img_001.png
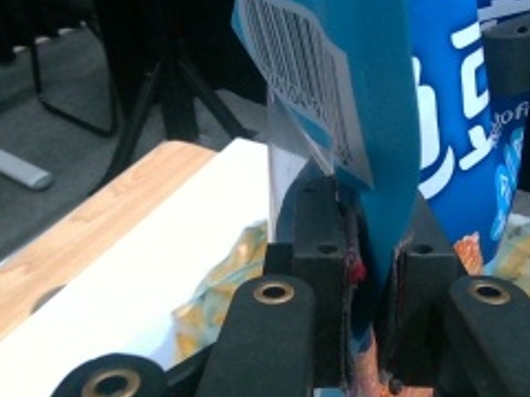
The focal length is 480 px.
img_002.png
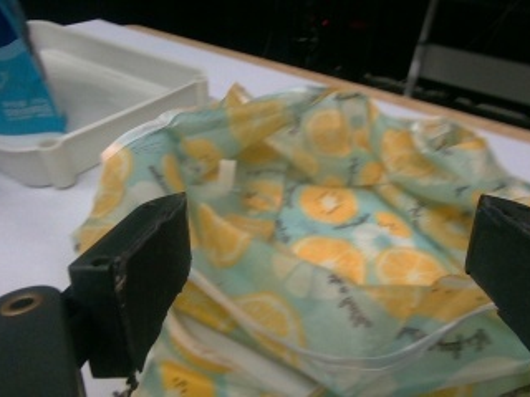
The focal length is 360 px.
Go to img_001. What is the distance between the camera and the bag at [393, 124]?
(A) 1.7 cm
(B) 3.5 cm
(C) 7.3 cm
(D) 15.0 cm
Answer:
C
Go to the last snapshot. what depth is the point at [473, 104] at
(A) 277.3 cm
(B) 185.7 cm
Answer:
B
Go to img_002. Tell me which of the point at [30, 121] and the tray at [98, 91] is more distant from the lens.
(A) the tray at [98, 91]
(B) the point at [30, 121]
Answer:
A
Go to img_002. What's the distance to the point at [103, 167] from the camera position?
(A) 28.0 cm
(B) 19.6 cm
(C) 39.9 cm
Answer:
B
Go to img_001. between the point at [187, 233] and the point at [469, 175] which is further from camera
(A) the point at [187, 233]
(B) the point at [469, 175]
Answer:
A
